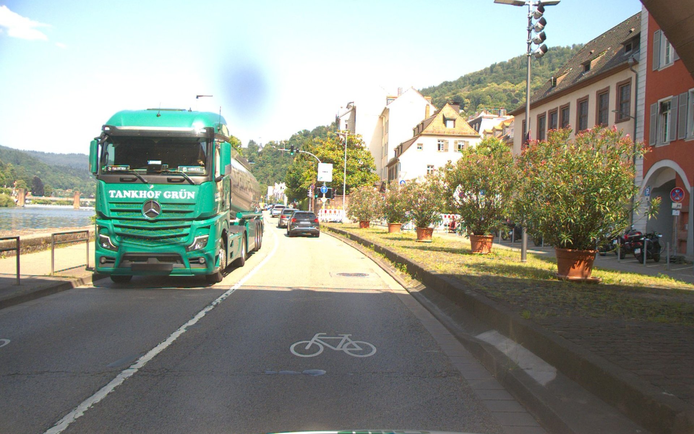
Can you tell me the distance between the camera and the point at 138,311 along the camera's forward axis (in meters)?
9.50

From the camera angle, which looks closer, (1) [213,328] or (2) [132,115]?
(1) [213,328]

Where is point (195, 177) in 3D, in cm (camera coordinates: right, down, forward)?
(-326, -72, 1209)

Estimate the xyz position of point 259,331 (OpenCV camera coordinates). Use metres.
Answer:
(-1.25, 1.50, 7.83)

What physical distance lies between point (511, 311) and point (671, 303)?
3123 millimetres

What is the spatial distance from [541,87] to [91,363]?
157 ft

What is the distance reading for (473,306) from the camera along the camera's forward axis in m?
8.43

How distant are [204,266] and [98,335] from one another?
4.60m

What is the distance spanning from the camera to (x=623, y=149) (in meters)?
11.1

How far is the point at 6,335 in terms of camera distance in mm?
7546

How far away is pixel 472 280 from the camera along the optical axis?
10.1 metres

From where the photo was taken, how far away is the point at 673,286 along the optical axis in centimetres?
1138

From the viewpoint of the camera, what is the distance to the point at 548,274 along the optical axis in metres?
11.8

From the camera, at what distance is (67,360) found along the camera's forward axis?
20.6 ft

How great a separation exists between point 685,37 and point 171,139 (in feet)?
31.5

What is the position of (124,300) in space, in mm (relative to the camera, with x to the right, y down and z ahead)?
(-4124, 1501, 10538)

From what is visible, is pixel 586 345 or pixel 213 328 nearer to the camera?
pixel 586 345

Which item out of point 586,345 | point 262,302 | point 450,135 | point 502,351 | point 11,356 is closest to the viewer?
point 586,345

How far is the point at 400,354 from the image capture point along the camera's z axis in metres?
6.55

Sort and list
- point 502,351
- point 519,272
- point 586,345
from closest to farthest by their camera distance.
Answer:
1. point 586,345
2. point 502,351
3. point 519,272

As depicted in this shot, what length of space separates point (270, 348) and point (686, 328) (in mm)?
4574

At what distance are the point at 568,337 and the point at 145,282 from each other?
10.2 m

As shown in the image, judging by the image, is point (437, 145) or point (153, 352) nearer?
point (153, 352)
